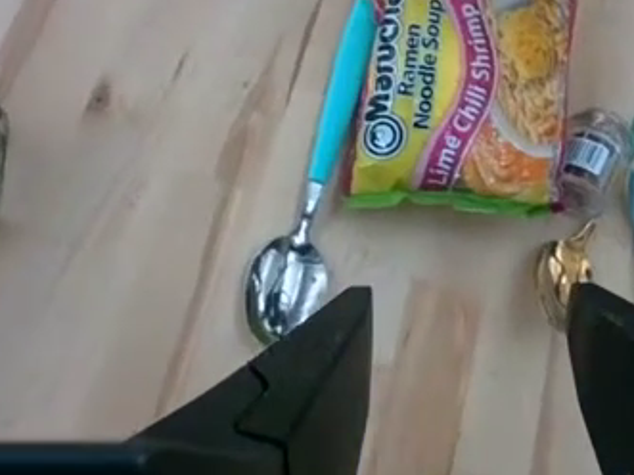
How far does the camera sit from the surface at (397, 452)? Answer in a sentence. The distance from the camera to the surface at (397, 452) comes out to 30.5cm.
How far does the camera sit from the surface at (629, 135)? Answer in a sentence. The distance from the camera to the surface at (629, 135) comes out to 32.6cm.
How far does the camera sit from the surface at (278, 393)? Answer in a sentence. The distance from the camera to the surface at (278, 393) comes out to 7.0cm.
How far does the camera sit from the surface at (357, 16)? Answer in a sentence. The distance from the camera to the surface at (357, 16) comes out to 33.1cm.
How far does the camera sit from the surface at (22, 190)? Answer in a sentence. The distance from the camera to the surface at (22, 190) comes out to 29.6cm.
How far does the camera sit from the surface at (600, 131)? Answer in a sentence. The distance from the camera to the surface at (600, 131) comes out to 31.7cm.
